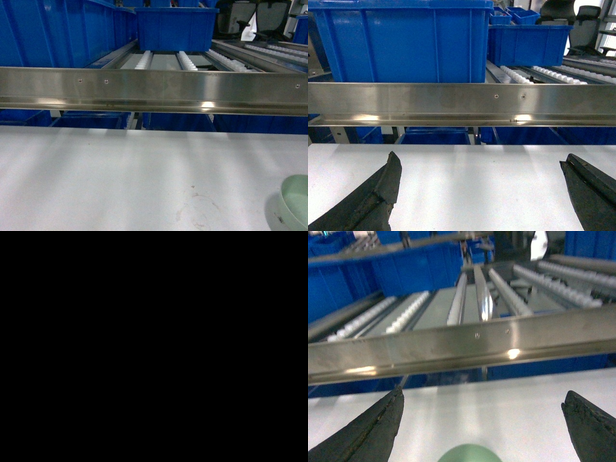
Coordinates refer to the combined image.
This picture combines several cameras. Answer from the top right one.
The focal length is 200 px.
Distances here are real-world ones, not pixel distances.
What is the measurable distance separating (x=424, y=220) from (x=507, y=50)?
0.766 meters

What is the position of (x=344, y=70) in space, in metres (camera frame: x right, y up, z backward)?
(-0.256, 0.101, -0.401)

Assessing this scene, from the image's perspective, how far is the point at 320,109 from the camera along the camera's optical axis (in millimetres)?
418

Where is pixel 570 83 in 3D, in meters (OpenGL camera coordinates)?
(0.323, 0.111, -0.603)

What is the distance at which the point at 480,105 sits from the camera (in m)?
0.420

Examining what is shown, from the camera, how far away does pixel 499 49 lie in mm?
866

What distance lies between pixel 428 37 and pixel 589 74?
665mm

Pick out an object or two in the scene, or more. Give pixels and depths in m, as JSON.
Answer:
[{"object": "rail", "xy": [462, 103], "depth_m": 0.417}, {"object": "large blue crate", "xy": [405, 40], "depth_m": 0.374}]

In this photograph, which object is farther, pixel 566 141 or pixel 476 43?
pixel 566 141

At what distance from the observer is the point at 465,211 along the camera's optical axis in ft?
1.173

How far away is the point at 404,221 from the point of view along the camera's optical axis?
13.26 inches

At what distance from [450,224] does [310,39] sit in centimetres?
53.1

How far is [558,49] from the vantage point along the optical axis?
2.898 feet

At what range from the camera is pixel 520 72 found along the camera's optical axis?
0.896m

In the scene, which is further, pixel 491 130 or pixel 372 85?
pixel 491 130

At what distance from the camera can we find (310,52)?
1.559ft

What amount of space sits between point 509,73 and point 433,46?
414 mm

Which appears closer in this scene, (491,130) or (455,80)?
(455,80)
